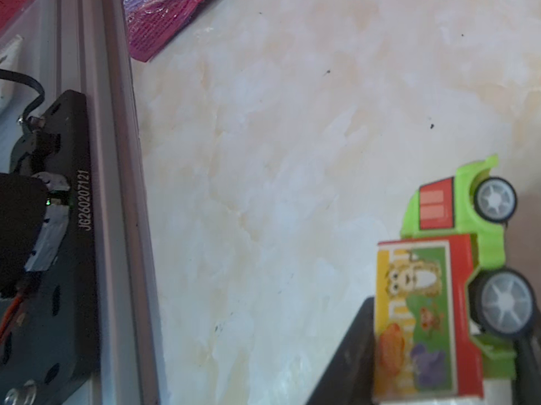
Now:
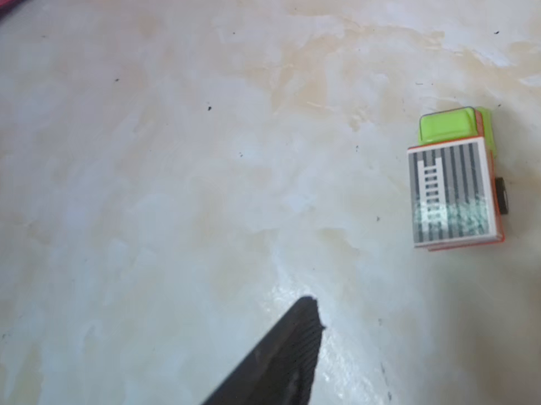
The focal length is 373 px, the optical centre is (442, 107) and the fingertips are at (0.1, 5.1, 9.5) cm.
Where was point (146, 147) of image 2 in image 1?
[358, 157]
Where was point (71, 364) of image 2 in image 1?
[276, 391]
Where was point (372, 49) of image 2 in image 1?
out of view
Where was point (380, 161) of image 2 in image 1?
out of view
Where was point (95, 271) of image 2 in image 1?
[302, 291]
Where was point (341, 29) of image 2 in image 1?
out of view
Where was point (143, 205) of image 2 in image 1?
[354, 227]
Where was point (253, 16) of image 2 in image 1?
[487, 17]
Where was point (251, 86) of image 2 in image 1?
[485, 107]
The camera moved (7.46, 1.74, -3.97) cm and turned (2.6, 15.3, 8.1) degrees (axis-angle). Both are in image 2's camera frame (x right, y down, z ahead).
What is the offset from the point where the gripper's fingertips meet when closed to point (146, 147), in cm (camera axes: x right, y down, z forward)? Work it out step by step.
Same point in image 1: (358, 157)
Lens distortion: small
With the camera's turn undone = (358, 157) rotated by (-2.6, -15.3, -8.1) degrees = (253, 201)
Parallax in x = 253 − 146 = 107 px
Pixels from centre = 253 − 442 = -189 px
Depth = (focal length × move right − pixels from centre × move ahead) / parallax = (373 × 7.46 − (-189) × (-3.97)) / 107 = (2782.58 − 750.33) / 107 = 2032.25 / 107 = 19.0 cm
Right of the camera = (x − centre x) × depth / focal length = (146 − 442) × 19.0 / 373 = -15.1 cm
Down from the camera = (y − centre y) × depth / focal length = (147 − 107) × 19.0 / 373 = 2.0 cm
From the fingertips = (right, down, depth) − fingertips = (-15.1, 2.0, 19.0) − (0.1, 5.1, 9.5) = (-15.2, -3.1, 9.5) cm
Between the fingers? no
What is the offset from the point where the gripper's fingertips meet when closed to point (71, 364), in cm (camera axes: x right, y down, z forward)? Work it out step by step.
Same point in image 1: (276, 391)
Lens distortion: small
With the camera's turn undone = (276, 391) rotated by (-2.6, -15.3, -8.1) degrees = (183, 503)
Parallax in y = 503 − 364 = 139 px
Pixels from centre = 503 − 107 = 396 px
Depth = (focal length × move down − pixels from centre × move ahead) / parallax = (373 × 1.74 − 396 × (-3.97)) / 139 = (649.02 − (-1572.12)) / 139 = 2221.14 / 139 = 16.0 cm
Right of the camera ≈ -15.9 cm
Down from the camera ≈ 10.3 cm
From the fingertips = (right, down, depth) − fingertips = (-15.9, 10.3, 16.0) − (0.1, 5.1, 9.5) = (-16.0, 5.2, 6.5) cm
Between the fingers? no
